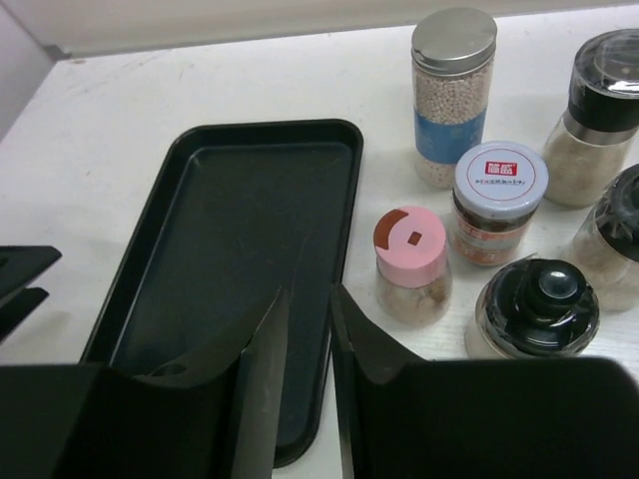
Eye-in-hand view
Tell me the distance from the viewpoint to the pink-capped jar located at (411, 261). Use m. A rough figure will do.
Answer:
0.25 meters.
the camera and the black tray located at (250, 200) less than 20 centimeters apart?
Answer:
no
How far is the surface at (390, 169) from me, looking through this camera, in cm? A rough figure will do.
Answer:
41 centimeters or so.
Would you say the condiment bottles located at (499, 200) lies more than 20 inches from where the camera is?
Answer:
no
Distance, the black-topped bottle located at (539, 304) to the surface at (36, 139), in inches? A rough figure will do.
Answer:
Around 28 inches.
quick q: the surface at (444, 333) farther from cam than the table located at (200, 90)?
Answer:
no
